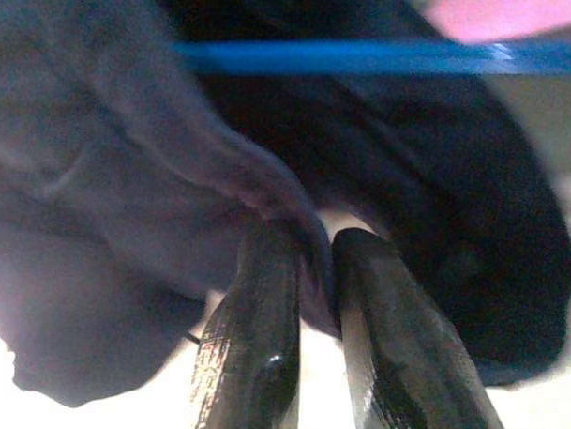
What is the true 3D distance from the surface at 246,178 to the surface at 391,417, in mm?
I'd say 45 mm.
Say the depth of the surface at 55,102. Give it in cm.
8.7 cm or so.
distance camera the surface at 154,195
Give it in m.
0.103 m from the camera.
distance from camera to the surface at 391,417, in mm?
Around 48 mm.
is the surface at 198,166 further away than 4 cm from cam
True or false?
True.
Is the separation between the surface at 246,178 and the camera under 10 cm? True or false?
True.
